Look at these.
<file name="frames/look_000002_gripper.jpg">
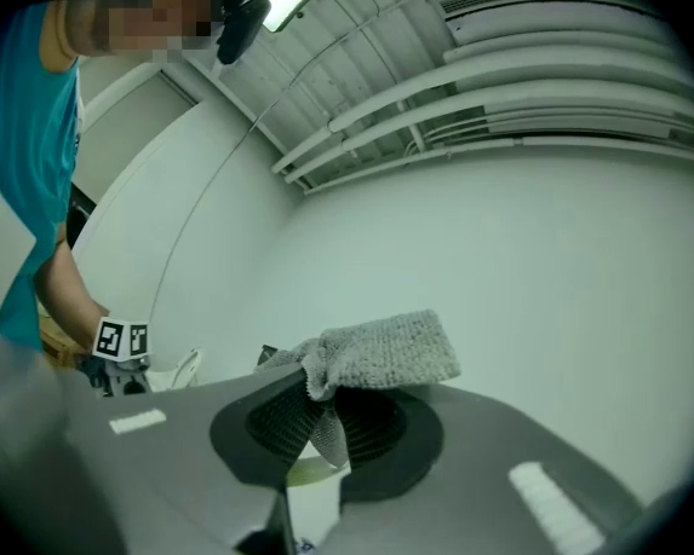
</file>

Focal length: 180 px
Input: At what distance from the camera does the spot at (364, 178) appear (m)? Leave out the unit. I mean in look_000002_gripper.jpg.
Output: 1.46
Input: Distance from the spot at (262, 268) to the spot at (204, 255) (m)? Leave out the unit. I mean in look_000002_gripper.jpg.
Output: 0.56
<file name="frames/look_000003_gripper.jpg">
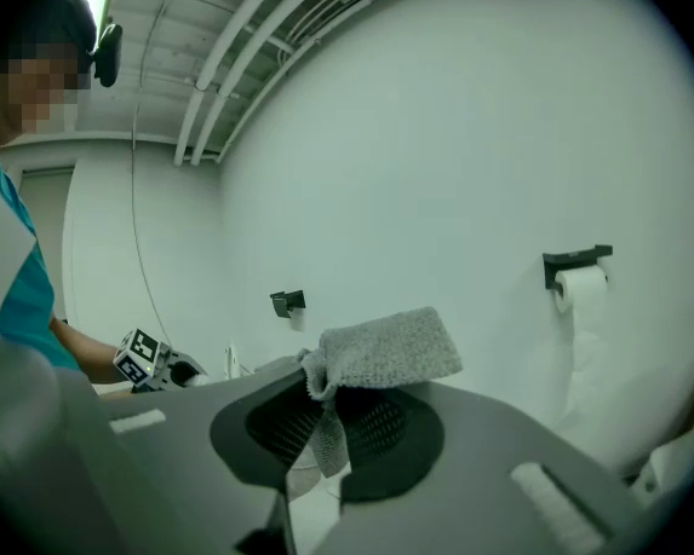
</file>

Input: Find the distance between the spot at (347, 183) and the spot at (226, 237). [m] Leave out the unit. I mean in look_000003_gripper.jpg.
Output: 1.40
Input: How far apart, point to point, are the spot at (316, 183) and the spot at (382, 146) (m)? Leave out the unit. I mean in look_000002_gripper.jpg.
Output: 0.85
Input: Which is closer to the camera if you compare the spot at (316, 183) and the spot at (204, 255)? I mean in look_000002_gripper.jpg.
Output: spot at (204, 255)
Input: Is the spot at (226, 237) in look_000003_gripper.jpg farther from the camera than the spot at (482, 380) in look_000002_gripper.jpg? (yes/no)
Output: Yes
